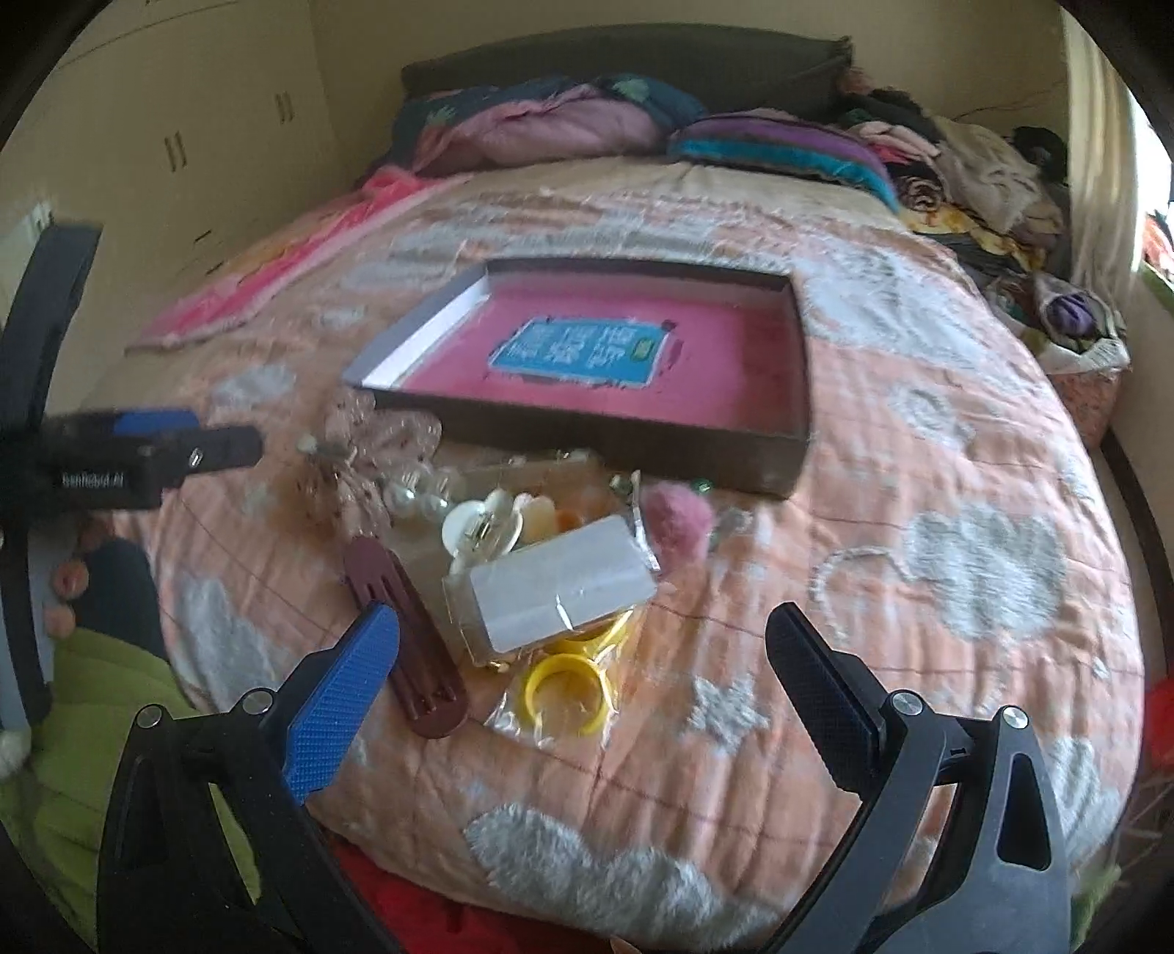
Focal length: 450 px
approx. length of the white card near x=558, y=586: 7 cm.
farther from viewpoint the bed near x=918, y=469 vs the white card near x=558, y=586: The bed.
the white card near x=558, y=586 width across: 4 cm.
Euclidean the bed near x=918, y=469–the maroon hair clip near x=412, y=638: 31 cm.
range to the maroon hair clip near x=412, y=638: 19 cm.
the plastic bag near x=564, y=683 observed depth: 17 cm.
